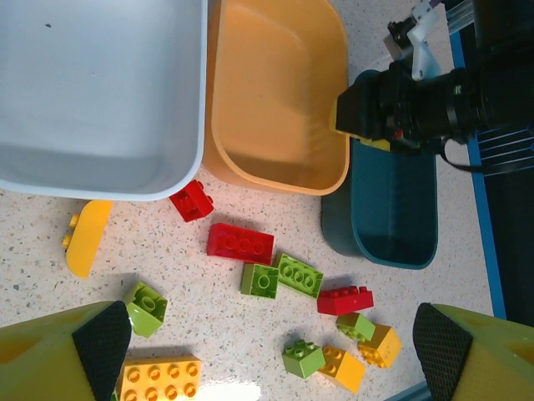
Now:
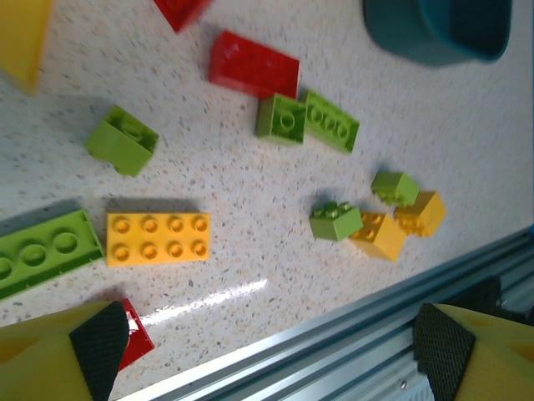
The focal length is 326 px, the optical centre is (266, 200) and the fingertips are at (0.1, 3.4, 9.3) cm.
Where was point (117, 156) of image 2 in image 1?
[136, 323]
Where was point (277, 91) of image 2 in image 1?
[256, 260]
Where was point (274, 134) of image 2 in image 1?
[253, 294]
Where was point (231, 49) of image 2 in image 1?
[224, 232]
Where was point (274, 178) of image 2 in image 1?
[254, 322]
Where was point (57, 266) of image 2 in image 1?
out of view
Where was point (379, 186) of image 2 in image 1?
[341, 323]
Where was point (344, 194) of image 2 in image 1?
[312, 331]
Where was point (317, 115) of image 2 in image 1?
[288, 271]
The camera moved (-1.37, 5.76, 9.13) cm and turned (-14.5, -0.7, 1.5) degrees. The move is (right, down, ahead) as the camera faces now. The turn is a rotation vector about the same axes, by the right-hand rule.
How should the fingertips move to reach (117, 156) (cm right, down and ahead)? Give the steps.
Same point in image 1: (136, 323)
Lens distortion: small
Without the rotation = (136, 323) rotated by (14.5, 0.7, -1.5) degrees = (150, 238)
Parallax in y = 238 − 156 = 82 px
Pixels from centre = 238 − 200 = 38 px
Depth = (focal length × move down − pixels from centre × move ahead) ÷ parallax = (326 × 5.76 − 38 × 9.13) ÷ 82 = (1877.76 − 346.94) ÷ 82 = 1530.82 ÷ 82 = 18.7 cm
Right of the camera = (x − centre x) × depth ÷ focal length = (117 − 266) × 18.7 ÷ 326 = -8.5 cm
Down from the camera = (y − centre y) × depth ÷ focal length = (156 − 200) × 18.7 ÷ 326 = -2.5 cm
From the fingertips = (right, down, depth) − fingertips = (-8.5, -2.5, 18.7) − (0.1, 3.4, 9.3) = (-8.6, -5.9, 9.4) cm
If I closed now, would that point be between the fingertips? no
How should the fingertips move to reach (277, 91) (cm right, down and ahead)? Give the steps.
Same point in image 1: (256, 260)
Lens distortion: small
Without the rotation = (256, 260) rotated by (14.5, 0.7, -1.5) degrees = (261, 177)
Parallax in y = 177 − 91 = 86 px
Pixels from centre = 177 − 200 = -23 px
Depth = (focal length × move down − pixels from centre × move ahead) ÷ parallax = (326 × 5.76 − (-23) × 9.13) ÷ 86 = (1877.76 − (-209.99)) ÷ 86 = 2087.75 ÷ 86 = 24.3 cm
Right of the camera = (x − centre x) × depth ÷ focal length = (277 − 266) × 24.3 ÷ 326 = 0.8 cm
Down from the camera = (y − centre y) × depth ÷ focal length = (91 − 200) × 24.3 ÷ 326 = -8.1 cm
From the fingertips = (right, down, depth) − fingertips = (0.8, -8.1, 24.3) − (0.1, 3.4, 9.3) = (0.7, -11.5, 15.0) cm
If I closed now, would that point be between the fingertips? no
